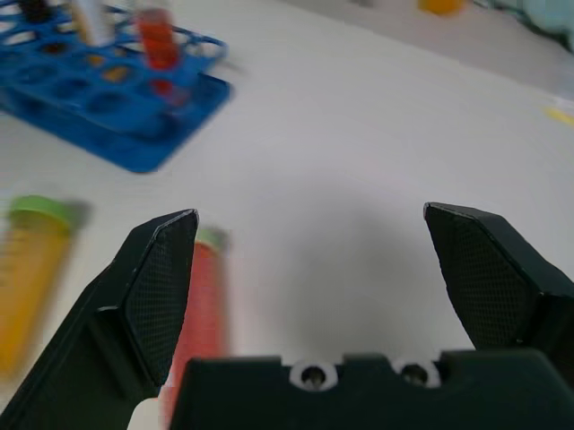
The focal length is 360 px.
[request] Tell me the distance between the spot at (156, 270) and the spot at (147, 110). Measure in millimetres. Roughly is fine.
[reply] 211mm
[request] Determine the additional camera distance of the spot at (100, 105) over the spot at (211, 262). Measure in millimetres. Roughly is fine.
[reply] 34mm
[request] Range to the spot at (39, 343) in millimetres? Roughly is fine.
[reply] 189mm
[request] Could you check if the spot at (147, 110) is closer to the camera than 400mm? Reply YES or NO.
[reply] YES
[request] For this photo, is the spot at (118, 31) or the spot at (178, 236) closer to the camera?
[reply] the spot at (178, 236)
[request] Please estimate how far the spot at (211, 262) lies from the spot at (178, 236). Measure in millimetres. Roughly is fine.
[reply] 135mm
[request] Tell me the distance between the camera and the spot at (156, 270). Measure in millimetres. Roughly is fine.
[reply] 73mm
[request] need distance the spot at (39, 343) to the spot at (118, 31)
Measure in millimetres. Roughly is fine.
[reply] 257mm
